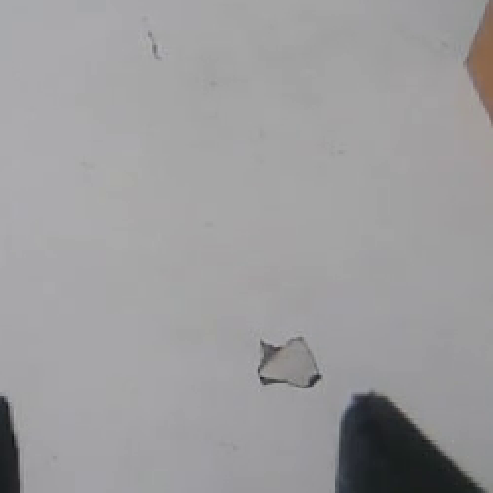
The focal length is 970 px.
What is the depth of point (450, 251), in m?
0.39
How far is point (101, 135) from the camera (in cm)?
44.6
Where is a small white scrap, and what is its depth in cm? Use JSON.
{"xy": [288, 359], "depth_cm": 34.1}
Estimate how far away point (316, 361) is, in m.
0.34
